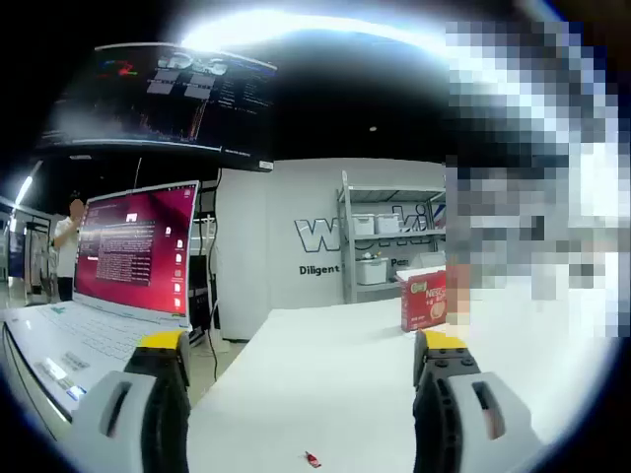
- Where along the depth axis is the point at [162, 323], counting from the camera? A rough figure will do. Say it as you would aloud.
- twenty-four centimetres
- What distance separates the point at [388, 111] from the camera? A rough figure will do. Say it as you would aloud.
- two hundred seven centimetres
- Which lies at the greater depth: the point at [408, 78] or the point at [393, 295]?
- the point at [393, 295]
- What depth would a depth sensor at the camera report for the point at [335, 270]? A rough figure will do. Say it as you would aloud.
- two hundred seventy-six centimetres
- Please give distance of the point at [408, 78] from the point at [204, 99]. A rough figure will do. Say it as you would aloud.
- two hundred twenty-five centimetres
